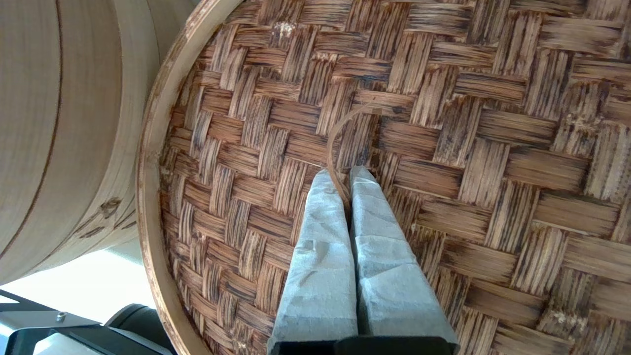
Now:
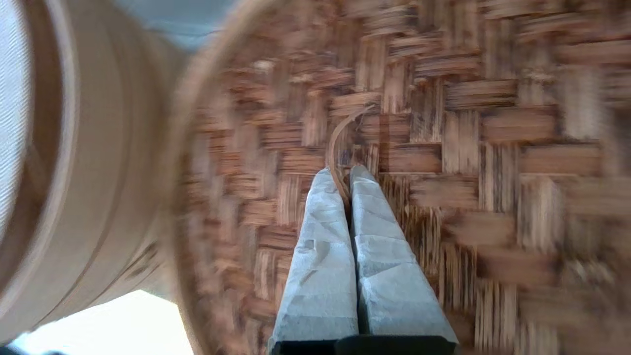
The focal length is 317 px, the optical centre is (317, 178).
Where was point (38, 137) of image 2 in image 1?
out of view
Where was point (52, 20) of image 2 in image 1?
out of view
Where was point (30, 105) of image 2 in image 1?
out of view
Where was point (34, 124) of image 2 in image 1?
out of view
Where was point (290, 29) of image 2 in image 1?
out of view
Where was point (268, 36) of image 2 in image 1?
out of view
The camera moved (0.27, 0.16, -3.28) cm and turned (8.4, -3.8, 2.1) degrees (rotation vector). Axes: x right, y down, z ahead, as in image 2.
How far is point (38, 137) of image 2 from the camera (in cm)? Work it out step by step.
In image 1: out of view, so can't triangulate
Depth ≈ 15.3 cm
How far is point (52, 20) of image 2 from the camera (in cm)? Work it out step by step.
In image 1: out of view, so can't triangulate
Depth ≈ 16.4 cm
